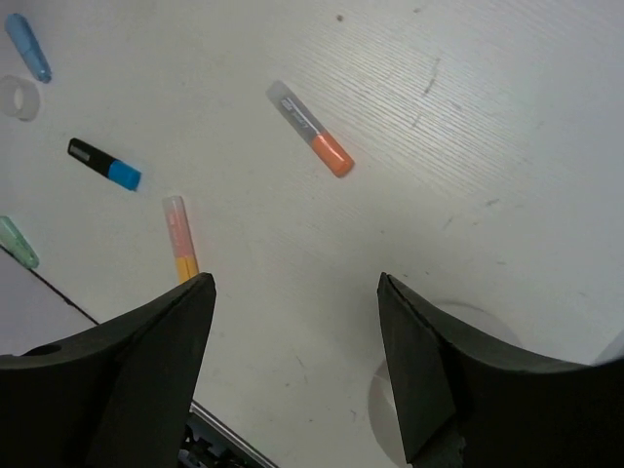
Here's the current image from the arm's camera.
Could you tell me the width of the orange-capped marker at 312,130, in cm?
2.5 centimeters
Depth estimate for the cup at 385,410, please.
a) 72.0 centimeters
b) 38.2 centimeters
b)
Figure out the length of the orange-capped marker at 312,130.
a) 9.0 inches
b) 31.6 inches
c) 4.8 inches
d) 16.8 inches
c)
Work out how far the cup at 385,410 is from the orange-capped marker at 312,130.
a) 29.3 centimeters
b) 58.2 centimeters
a)
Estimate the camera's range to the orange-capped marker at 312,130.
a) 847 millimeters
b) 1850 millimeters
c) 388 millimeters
c)
